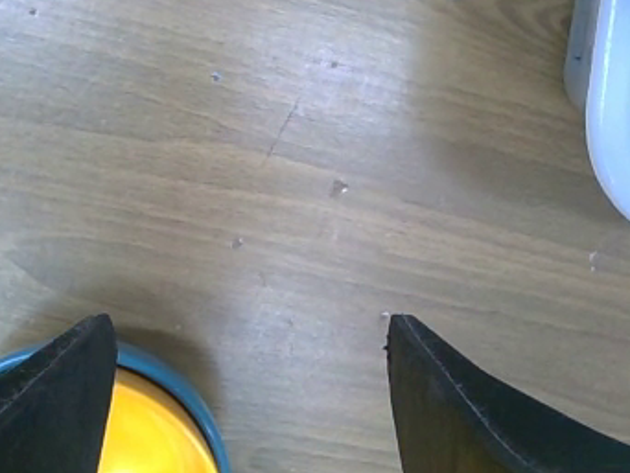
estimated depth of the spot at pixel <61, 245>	292 millimetres
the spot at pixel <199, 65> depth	285 millimetres
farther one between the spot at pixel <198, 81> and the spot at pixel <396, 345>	the spot at pixel <198, 81>
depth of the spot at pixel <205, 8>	281 millimetres
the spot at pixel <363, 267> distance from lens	311 millimetres
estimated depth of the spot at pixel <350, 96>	295 millimetres
